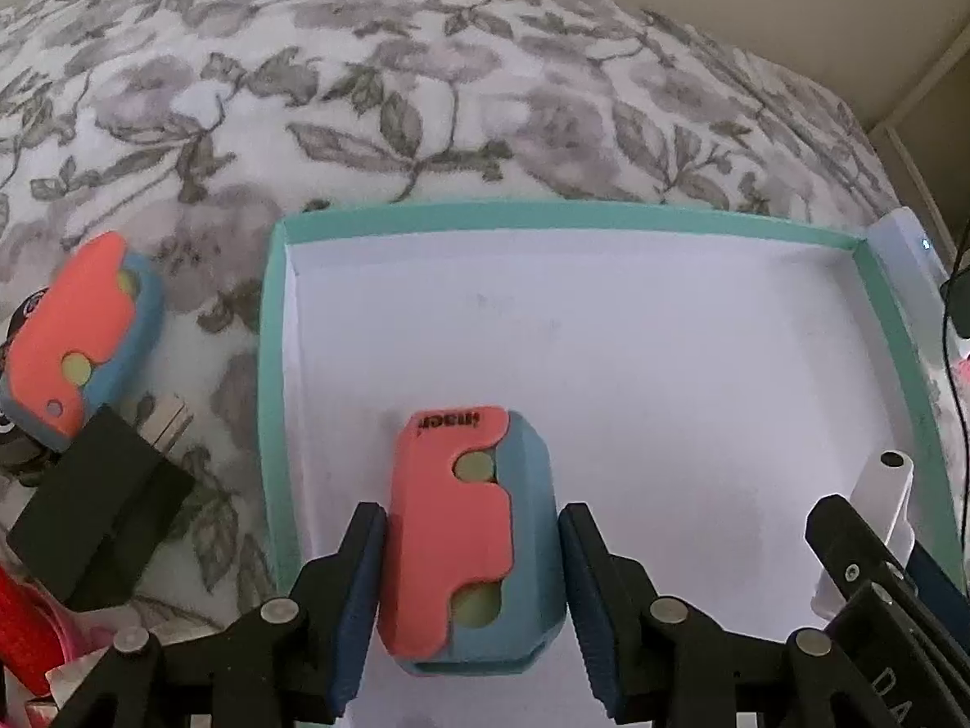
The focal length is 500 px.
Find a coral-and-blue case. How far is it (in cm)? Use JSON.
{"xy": [470, 539], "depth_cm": 10.7}
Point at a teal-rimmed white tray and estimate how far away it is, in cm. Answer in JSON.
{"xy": [552, 217], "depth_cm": 16.6}
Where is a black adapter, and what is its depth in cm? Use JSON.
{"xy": [97, 514], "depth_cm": 9.8}
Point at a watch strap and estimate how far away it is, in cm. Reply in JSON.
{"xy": [879, 490], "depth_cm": 12.0}
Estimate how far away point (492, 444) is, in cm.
12.1
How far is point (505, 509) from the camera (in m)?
0.110
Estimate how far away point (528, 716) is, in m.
0.132
